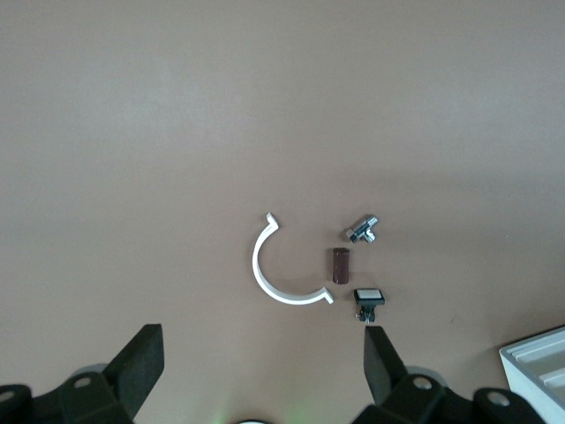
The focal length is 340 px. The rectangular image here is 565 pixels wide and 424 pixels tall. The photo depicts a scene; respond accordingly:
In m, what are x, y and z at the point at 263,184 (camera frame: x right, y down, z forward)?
(-0.038, -0.055, 0.601)

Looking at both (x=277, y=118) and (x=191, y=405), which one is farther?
(x=191, y=405)

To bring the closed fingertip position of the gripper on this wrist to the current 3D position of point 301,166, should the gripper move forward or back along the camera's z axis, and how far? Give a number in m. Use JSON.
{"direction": "forward", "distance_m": 0.430}

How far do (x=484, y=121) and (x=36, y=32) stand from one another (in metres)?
0.750

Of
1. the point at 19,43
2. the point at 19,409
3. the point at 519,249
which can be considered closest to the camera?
the point at 19,409

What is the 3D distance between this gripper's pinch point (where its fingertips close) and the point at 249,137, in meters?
0.465

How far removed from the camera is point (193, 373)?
0.683 m

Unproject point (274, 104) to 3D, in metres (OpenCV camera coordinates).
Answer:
(-0.019, -0.185, 0.571)

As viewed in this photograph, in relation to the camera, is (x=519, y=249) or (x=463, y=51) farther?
(x=519, y=249)

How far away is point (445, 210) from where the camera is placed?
611 mm

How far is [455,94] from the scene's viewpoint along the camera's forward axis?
0.567m

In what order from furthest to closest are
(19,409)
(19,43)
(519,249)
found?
(519,249) → (19,43) → (19,409)

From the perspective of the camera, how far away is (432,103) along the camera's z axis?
1.874 feet

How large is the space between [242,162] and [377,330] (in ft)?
1.569

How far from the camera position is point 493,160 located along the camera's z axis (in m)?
0.592

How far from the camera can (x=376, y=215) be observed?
614 mm

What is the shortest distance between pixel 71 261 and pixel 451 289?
0.716 m

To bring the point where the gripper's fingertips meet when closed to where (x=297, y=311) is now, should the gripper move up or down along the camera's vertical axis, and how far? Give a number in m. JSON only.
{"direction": "down", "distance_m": 0.120}

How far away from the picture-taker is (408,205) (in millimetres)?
609

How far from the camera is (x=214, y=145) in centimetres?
58.6

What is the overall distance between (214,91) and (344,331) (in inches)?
19.66

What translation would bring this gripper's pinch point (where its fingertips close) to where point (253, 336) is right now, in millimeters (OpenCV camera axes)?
(-51, 174, 501)

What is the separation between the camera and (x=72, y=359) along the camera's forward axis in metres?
0.675

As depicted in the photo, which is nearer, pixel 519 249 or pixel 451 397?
pixel 451 397

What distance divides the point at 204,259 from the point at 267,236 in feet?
0.418

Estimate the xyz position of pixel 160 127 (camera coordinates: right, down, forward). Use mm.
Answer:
(-212, -150, 578)

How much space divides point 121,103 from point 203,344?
1.524ft
